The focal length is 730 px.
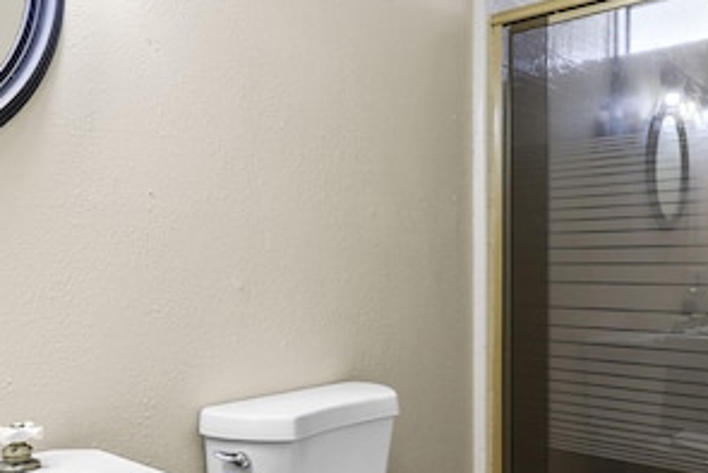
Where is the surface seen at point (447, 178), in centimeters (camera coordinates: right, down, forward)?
(27, -16, 210)

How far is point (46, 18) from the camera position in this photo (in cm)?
124

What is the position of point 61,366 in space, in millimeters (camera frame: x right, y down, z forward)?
(-490, 220, 1240)

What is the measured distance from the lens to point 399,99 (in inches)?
76.8

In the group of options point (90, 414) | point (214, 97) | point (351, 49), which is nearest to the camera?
point (90, 414)

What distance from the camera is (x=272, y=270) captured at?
62.7 inches

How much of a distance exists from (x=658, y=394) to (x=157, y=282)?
1297 millimetres

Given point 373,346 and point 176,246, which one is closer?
point 176,246

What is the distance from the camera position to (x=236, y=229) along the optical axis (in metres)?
1.53

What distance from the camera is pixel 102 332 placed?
4.27ft

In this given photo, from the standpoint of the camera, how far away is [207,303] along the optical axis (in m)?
1.46

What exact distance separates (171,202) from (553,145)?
3.78ft

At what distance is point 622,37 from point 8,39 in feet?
4.91

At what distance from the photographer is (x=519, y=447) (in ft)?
6.96

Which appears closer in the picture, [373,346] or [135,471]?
[135,471]

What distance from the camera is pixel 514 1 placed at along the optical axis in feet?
7.36

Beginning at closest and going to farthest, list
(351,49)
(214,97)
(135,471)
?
(135,471), (214,97), (351,49)

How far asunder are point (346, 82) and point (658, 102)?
81 centimetres

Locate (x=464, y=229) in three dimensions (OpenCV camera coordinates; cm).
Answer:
(33, -2, 216)

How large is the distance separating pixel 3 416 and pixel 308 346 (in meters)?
0.67

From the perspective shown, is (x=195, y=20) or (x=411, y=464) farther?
(x=411, y=464)

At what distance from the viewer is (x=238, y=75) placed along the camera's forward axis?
1550 mm

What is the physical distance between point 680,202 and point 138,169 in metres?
1.32
